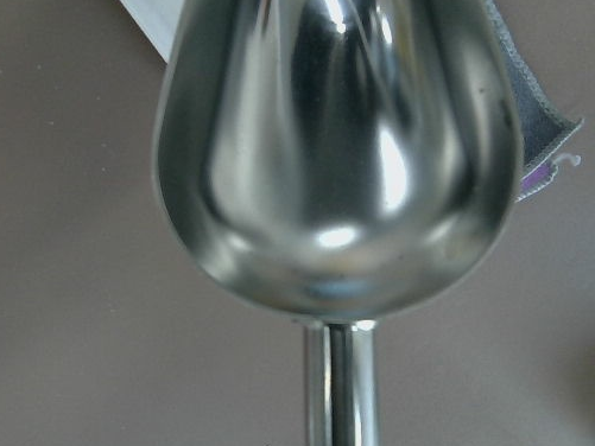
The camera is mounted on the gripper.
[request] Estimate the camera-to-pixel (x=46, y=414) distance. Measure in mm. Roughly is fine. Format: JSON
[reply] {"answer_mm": 368}
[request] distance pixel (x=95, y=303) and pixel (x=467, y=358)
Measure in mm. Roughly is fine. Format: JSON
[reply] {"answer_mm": 249}
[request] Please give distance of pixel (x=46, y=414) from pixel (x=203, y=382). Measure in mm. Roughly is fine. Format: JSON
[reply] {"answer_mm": 108}
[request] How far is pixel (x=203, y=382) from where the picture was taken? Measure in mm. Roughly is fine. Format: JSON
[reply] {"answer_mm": 368}
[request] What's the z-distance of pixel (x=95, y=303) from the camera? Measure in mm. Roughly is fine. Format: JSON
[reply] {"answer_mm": 343}
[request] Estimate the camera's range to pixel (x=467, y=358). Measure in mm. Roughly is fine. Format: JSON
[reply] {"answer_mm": 377}
